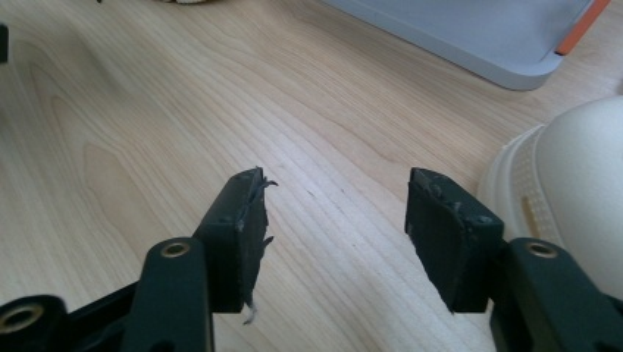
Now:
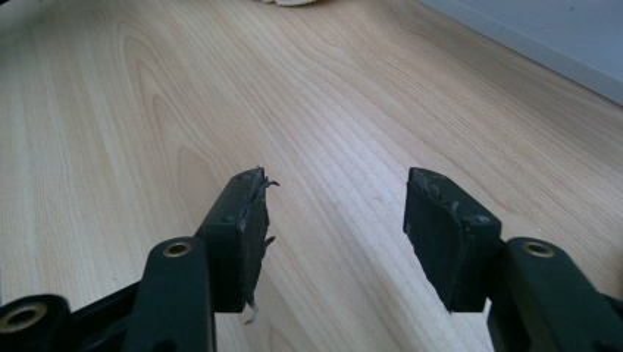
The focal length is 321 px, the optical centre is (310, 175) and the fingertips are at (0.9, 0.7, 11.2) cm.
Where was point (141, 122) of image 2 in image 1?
[39, 123]
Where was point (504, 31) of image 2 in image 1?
[378, 16]
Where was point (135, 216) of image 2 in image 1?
[39, 216]
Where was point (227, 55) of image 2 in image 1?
[129, 52]
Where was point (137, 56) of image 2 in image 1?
[29, 59]
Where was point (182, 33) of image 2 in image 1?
[80, 33]
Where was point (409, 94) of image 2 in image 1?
[303, 74]
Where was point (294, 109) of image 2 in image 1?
[200, 96]
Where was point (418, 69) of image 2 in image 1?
[310, 52]
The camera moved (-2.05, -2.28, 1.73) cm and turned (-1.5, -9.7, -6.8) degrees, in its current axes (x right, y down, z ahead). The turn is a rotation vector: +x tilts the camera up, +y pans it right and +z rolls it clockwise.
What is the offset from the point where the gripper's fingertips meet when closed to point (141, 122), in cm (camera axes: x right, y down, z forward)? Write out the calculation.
Same point in image 1: (39, 123)
Lens distortion: small
Without the rotation = (39, 123) rotated by (1.5, 9.7, 6.8) degrees = (127, 95)
Disparity in y = 95 - 122 = -27 px
Pixels from centre = 95 - 175 = -80 px
Depth = (focal length · move down - pixels from centre · move ahead) / disparity = (321 · (-2.28) - (-80) · 1.73) / (-27) = (-731.88 - (-138.4)) / (-27) = -593.48 / (-27) = 22.0 cm
Right of the camera = (x - centre x) · depth / focal length = (141 - 310) · 22.0 / 321 = -11.6 cm
Down from the camera = (y - centre y) · depth / focal length = (122 - 175) · 22.0 / 321 = -3.6 cm
From the fingertips = (right, down, depth) - fingertips = (-11.6, -3.6, 22.0) - (0.9, 0.7, 11.2) = (-12.5, -4.3, 10.8) cm
Is that point where the fingertips would close? no
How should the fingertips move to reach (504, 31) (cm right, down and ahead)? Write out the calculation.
Same point in image 1: (378, 16)
Lens distortion: small
Without the rotation = (378, 16) rotated by (1.5, 9.7, 6.8) degrees = (460, 9)
Disparity in x = 460 - 504 = -44 px
Pixels from centre = 460 - 310 = 150 px
Depth = (focal length · move right - pixels from centre · move ahead) / disparity = (321 · (-2.05) - 150 · 1.73) / (-44) = (-658.05 - 259.5) / (-44) = -917.55 / (-44) = 20.9 cm
Right of the camera ≈ 12.8 cm
Down from the camera ≈ -9.5 cm
From the fingertips = (right, down, depth) - fingertips = (12.8, -9.5, 20.9) - (0.9, 0.7, 11.2) = (11.9, -10.2, 9.7) cm
Is that point where the fingertips would close? no
